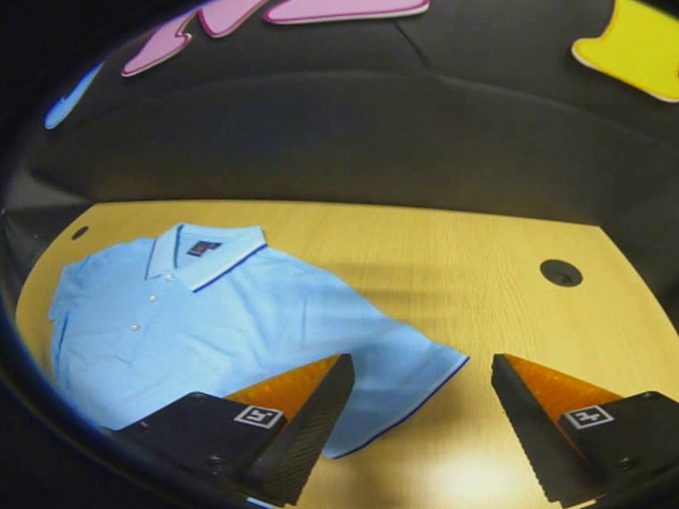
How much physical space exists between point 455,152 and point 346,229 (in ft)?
0.571

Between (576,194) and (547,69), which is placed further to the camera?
(576,194)

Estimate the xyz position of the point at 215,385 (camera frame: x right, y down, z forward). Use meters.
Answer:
(-0.099, 0.105, 0.184)

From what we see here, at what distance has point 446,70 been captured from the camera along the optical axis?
0.238 meters

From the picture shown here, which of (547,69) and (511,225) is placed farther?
(511,225)

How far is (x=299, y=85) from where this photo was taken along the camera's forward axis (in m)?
0.289

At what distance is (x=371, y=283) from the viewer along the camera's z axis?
271 mm

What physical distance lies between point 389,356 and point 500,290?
13.2cm

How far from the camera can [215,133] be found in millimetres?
368

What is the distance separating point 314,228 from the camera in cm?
36.9

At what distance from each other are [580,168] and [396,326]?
337 millimetres

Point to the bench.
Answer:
[476, 275]

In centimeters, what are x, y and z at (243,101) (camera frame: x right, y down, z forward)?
(-13.7, -21.8, 31.7)

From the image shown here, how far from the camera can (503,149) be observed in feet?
0.979

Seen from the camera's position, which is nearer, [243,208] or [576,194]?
[576,194]

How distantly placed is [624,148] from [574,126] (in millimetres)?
92

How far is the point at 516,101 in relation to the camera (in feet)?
0.789

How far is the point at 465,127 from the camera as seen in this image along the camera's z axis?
289mm
